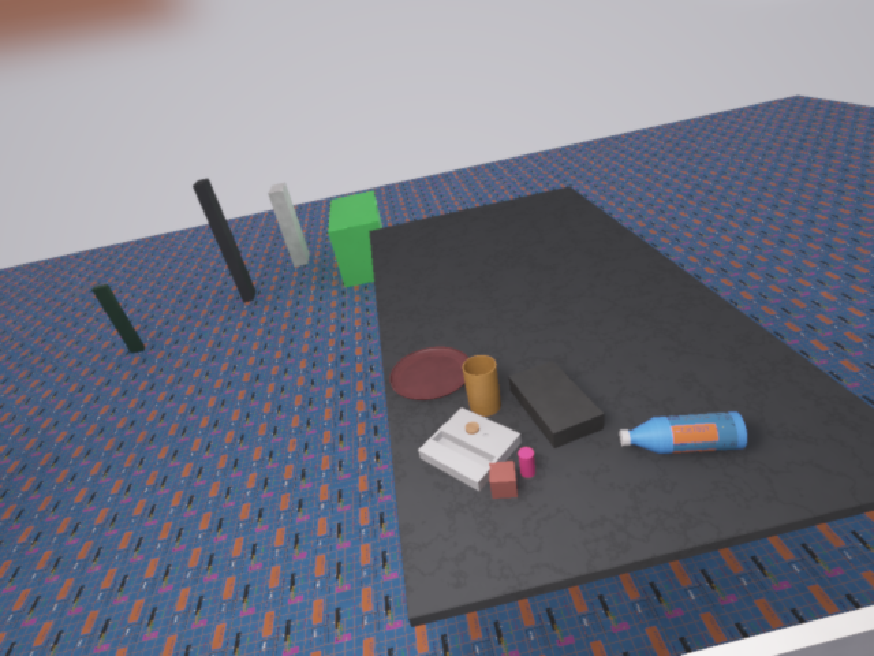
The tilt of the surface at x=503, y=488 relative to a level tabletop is 89°.
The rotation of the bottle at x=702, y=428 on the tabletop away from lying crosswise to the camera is 4°.
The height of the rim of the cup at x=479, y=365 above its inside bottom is 0.11 m.
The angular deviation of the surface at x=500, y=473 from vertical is 90°.
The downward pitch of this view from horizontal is 32°.
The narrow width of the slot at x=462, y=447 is 0.03 m.
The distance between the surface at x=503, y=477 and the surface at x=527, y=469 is 0.06 m.
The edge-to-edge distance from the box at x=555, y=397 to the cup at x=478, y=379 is 0.04 m.
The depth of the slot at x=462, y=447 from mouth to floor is 0.02 m.
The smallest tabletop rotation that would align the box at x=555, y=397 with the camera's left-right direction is 71°.
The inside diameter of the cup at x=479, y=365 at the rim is 0.07 m.
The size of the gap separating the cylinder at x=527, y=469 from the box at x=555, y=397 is 0.06 m.
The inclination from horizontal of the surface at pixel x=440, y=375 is 0°.
